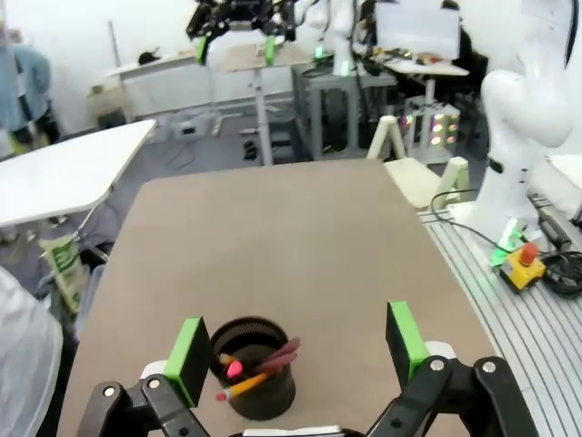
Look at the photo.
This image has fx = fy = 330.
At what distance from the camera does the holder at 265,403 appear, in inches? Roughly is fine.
Approximately 12 inches.

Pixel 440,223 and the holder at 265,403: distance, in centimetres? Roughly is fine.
My estimate is 67 centimetres.

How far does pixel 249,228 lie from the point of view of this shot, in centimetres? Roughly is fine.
Somewhere near 61 centimetres.

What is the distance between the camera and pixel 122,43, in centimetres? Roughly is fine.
I'd estimate 325 centimetres.

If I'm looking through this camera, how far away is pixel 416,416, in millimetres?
Roughly 75 millimetres from the viewpoint.

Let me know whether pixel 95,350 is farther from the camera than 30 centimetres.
Yes

